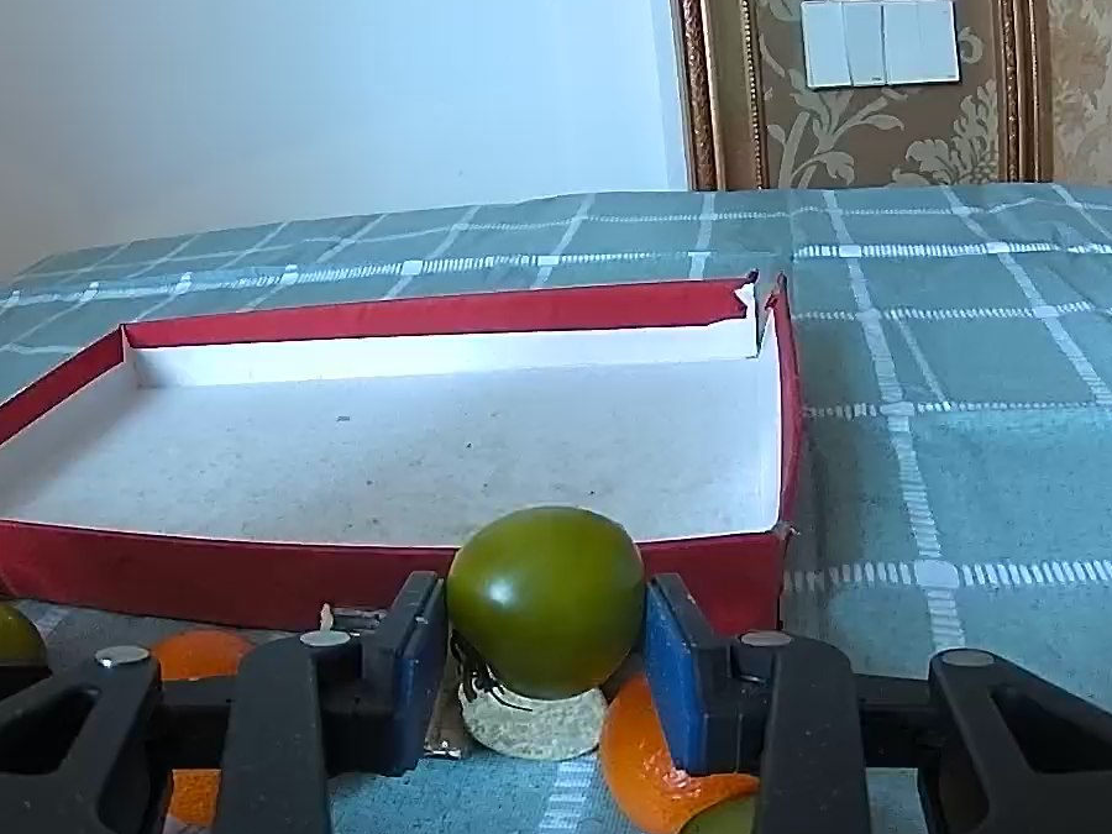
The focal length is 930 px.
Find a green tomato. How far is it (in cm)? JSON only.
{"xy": [541, 586], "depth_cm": 13.4}
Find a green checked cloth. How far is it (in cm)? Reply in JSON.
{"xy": [1105, 446], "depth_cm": 27.9}
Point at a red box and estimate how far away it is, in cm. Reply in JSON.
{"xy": [253, 468], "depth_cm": 34.0}
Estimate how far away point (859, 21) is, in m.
0.84
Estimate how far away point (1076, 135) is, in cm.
94.0
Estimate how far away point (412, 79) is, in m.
0.93
